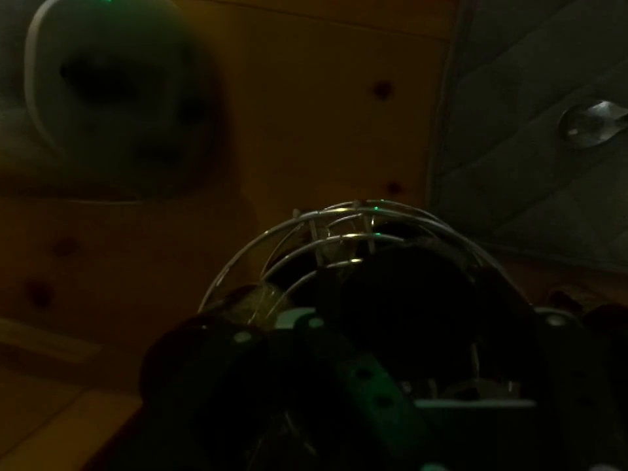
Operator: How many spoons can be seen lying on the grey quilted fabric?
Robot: One
Operator: How much distance separates the camera from the quilted mat located at (555, 197)? Use cm.
Robot: Roughly 35.6 cm.
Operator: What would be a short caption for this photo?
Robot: Dim view of a wire basket on a wooden surface
Operator: What's the depth of the spot at (400, 124) in this frame? Use cm.
Robot: Roughly 37.5 cm.
Operator: Depth reading at the spoon located at (594, 124)? Use cm.
Robot: Roughly 33.2 cm.
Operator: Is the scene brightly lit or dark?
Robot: Dark
